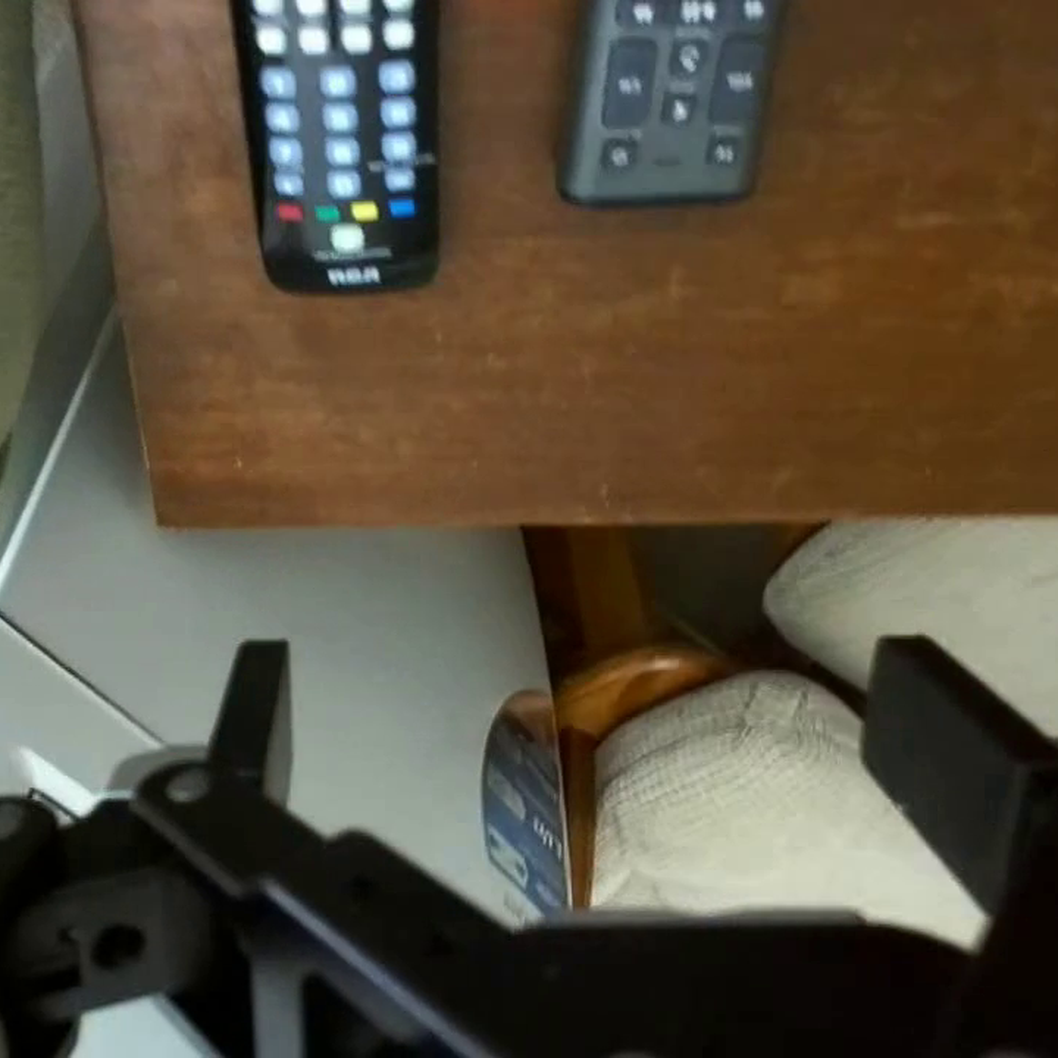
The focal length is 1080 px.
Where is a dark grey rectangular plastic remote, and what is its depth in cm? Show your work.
Pixel: (669, 97)
Opposite edges: (579, 85), (762, 116)
Span in pixels = sqrt((762 - 579)^2 + (116 - 85)^2) = 186 px
True span ≈ 4.7 cm
Distance from the camera = focal length * true span / span in pixels = 1080 * 4.7 / 186 = 27.3 cm
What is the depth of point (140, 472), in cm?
41.3
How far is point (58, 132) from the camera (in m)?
0.305
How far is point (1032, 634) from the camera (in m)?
0.641
